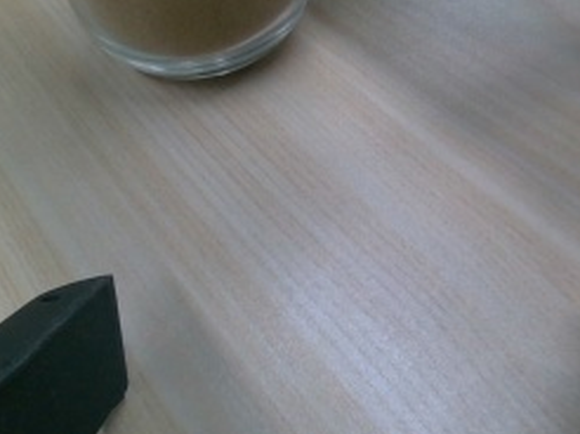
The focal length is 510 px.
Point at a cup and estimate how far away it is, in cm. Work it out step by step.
Location: (187, 29)
Opposite edges: (86, 28), (293, 28)
Size in the image = 293 − 86 = 207 px
Real size ≈ 4.8 cm
Depth = focal length × real size ÷ size in the image = 510 × 4.8 ÷ 207 = 11.8 cm
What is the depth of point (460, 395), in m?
0.09
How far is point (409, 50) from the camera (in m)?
0.13
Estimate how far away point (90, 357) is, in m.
0.07
